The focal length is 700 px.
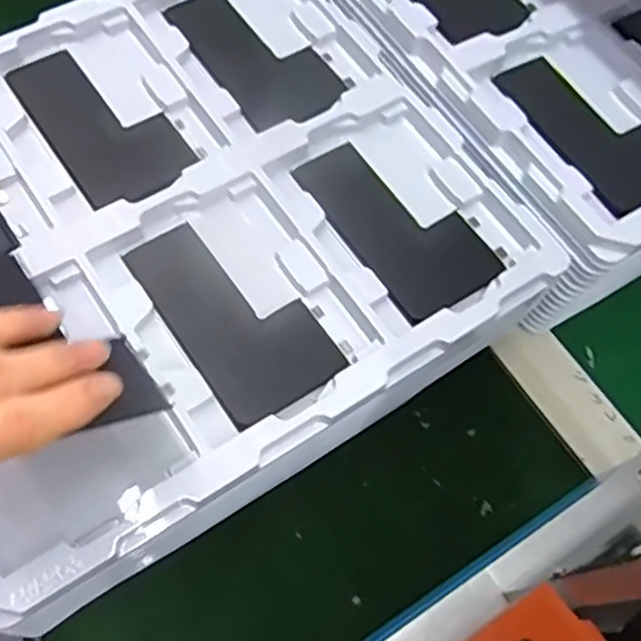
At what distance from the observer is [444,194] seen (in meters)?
0.39

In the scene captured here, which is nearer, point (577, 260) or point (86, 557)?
point (86, 557)

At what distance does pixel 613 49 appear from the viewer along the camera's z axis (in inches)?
17.22

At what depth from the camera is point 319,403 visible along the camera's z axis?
0.31 metres

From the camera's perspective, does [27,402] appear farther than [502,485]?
No

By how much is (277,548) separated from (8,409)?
0.18m

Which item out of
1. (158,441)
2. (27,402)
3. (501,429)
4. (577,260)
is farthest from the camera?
(501,429)

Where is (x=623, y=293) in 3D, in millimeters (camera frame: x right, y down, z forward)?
(192, -16, 467)

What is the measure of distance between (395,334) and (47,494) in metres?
0.17

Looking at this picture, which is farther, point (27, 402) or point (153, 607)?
point (153, 607)

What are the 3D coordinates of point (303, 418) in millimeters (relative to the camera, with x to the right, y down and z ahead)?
(-8, 44, 306)

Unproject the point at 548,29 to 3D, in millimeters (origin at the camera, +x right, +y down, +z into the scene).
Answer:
(132, -169, 433)

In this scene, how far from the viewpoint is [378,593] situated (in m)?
0.35

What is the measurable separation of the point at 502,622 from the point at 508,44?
1.036ft

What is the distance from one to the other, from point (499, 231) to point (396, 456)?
0.433 feet

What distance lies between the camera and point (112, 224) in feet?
1.10

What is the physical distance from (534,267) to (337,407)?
128 mm

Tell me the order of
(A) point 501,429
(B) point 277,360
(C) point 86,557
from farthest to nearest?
(A) point 501,429 → (B) point 277,360 → (C) point 86,557

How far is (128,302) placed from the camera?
0.33 m

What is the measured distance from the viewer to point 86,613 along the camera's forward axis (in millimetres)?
324

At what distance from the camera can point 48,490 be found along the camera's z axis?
283 mm

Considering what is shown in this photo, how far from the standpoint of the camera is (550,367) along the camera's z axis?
16.72 inches

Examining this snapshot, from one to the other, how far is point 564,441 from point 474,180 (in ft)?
0.51
